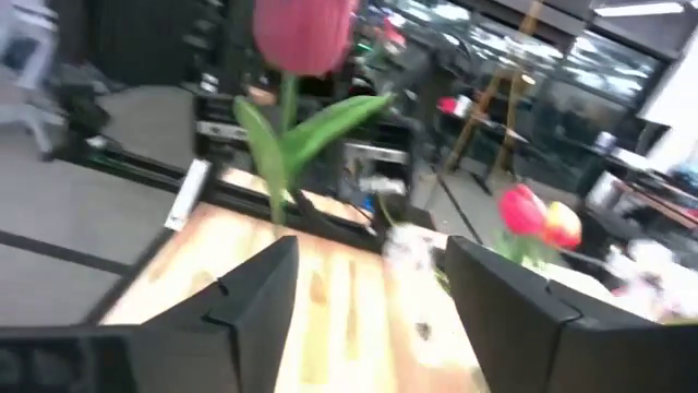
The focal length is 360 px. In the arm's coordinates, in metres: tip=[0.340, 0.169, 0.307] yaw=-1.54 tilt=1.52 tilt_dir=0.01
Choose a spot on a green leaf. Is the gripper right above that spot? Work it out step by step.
Green leaf: pixel (343, 116)
Where the gripper would land: below the picture
Error right in the picture ≈ -0.016 m
Error up in the picture ≈ 0.136 m
Picture right, in the arm's axes = (cos(yaw), sin(yaw)) = (cos(-1.54), sin(-1.54)) = (0.031, -1.000)
Picture up, in the arm's axes = (-sin(yaw), cos(yaw)) = (1.000, 0.031)
Move = error right × picture right + error up × picture up = -0.016 × (0.031, -1.000) + 0.136 × (1.000, 0.031) = (0.136, 0.020) m
Target = tip + move = (0.340, 0.169) + (0.136, 0.020) = (0.476, 0.189) m
Length of the move = √(0.136² + 0.020²) = 0.137 m
Lined up (within 0.02 m)? 0.137 ≥ 0.02, so no
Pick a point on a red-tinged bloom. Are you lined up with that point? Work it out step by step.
Red-tinged bloom: pixel (521, 207)
Where the gripper would land: below the picture
Error right in the picture ≈ 0.177 m
Error up in the picture ≈ 0.213 m
Picture right, in the arm's axes = (cos(yaw), sin(yaw)) = (cos(-1.54), sin(-1.54)) = (0.031, -1.000)
Picture up, in the arm's axes = (-sin(yaw), cos(yaw)) = (1.000, 0.031)
Move = error right × picture right + error up × picture up = 0.177 × (0.031, -1.000) + 0.213 × (1.000, 0.031) = (0.218, -0.170) m
Target = tip + move = (0.340, 0.169) + (0.218, -0.170) = (0.558, -0.001) m
Length of the move = √(0.218² + (-0.170)²) = 0.276 m
Lined up (within 0.02 m)? 0.276 ≥ 0.02, so no
